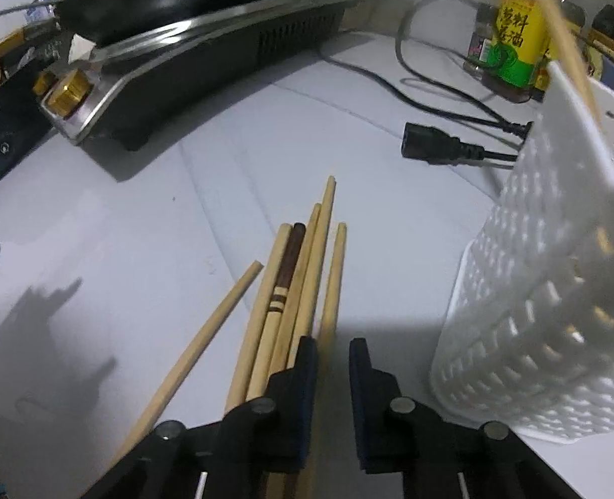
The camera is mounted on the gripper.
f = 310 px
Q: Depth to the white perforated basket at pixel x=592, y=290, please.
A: 1.4 inches
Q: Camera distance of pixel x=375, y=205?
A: 7.2 inches
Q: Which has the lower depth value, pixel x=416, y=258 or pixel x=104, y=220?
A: pixel x=416, y=258
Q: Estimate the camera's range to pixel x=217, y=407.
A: 4.7 inches
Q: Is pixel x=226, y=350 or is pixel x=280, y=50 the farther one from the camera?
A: pixel x=280, y=50
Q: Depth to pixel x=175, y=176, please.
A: 8.4 inches
